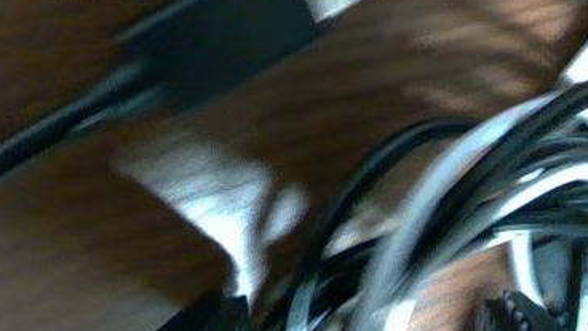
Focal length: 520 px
whats closer to the camera the spot at pixel (210, 143) or the spot at pixel (489, 255)
Answer: the spot at pixel (210, 143)
what's the real distance the spot at pixel (210, 143) to the spot at pixel (489, 255)
Measure in centimeters.
Answer: roughly 7 cm
What's the camera depth reading for the spot at pixel (261, 88)? Measure in centimeters.
Answer: roughly 9 cm
Along the viewing direction, how far away is the spot at pixel (3, 168)? Measure in centimeters.
Answer: roughly 8 cm
Can you measure the spot at pixel (3, 168) to the spot at pixel (467, 45)? Measure in centimeters.
Answer: roughly 8 cm
Estimate how far from the lens the spot at pixel (117, 11) is. Measure in centimeters.
Answer: roughly 8 cm
